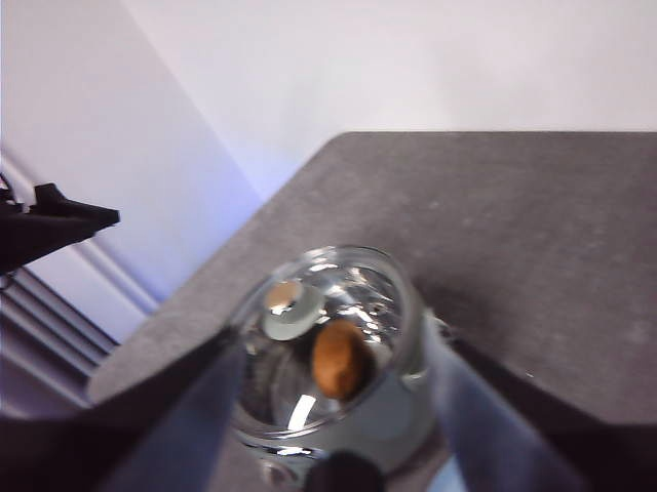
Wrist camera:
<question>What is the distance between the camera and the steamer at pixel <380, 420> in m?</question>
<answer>~0.42 metres.</answer>
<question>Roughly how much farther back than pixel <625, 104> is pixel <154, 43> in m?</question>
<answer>~0.76 metres.</answer>
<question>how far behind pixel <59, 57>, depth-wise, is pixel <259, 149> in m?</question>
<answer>~0.26 metres.</answer>
